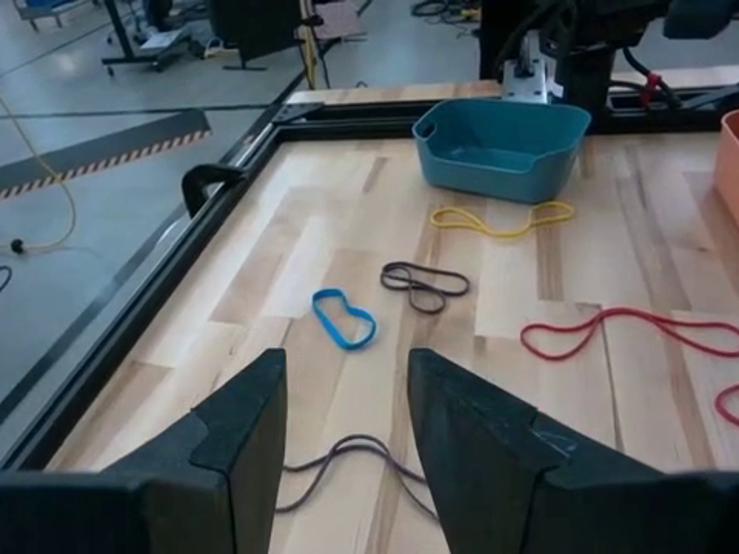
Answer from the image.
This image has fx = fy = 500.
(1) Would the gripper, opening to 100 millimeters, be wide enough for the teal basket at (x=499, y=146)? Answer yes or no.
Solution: No
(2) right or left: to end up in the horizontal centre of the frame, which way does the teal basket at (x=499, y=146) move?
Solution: Left
